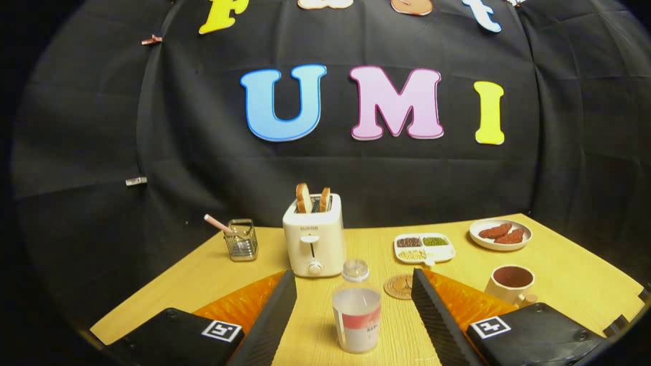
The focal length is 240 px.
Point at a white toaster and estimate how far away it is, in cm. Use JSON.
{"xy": [316, 247], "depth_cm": 45.4}
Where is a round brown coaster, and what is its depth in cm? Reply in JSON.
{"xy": [399, 283], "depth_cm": 43.6}
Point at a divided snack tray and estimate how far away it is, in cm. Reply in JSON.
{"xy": [418, 251], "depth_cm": 57.0}
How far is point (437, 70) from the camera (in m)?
0.83
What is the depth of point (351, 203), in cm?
85.4
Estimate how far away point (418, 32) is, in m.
0.80
